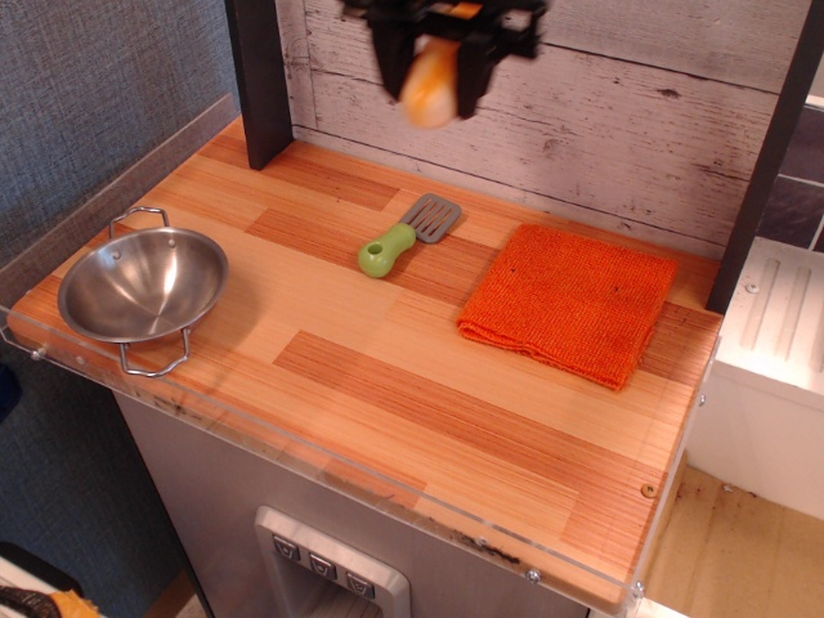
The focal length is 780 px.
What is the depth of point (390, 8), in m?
0.38
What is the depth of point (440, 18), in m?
0.38
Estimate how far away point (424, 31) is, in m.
0.38
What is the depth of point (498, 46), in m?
0.38
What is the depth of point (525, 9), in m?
0.35
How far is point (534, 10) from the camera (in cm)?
35.3
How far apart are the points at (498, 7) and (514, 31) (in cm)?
2.1
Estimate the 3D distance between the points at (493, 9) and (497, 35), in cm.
1.6
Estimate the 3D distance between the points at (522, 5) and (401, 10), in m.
0.06
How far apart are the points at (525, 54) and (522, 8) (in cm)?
2.4
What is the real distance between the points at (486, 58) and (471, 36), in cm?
1.2
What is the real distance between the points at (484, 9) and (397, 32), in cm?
4.8
